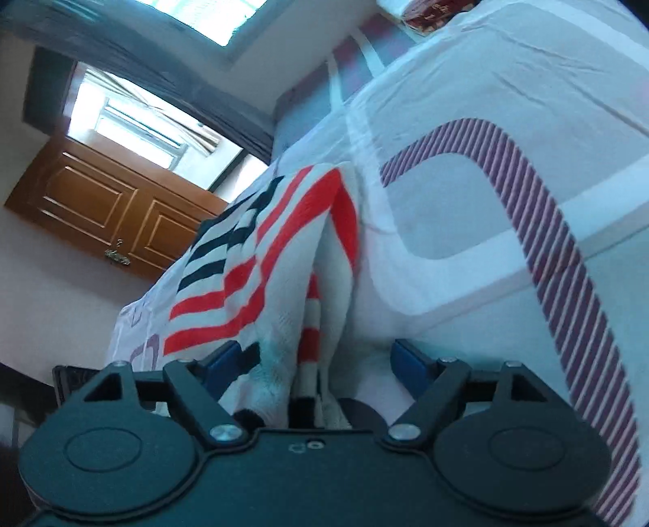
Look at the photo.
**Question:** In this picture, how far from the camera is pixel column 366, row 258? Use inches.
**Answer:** 7.2

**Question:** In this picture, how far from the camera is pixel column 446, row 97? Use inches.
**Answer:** 6.8

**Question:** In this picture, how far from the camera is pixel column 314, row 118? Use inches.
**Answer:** 42.7

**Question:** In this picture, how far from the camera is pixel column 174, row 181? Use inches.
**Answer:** 89.3

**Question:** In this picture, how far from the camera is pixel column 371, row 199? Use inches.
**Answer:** 7.8

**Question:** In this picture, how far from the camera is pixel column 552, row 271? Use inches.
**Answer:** 3.9

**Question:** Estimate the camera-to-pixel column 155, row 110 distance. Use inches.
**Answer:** 112.1

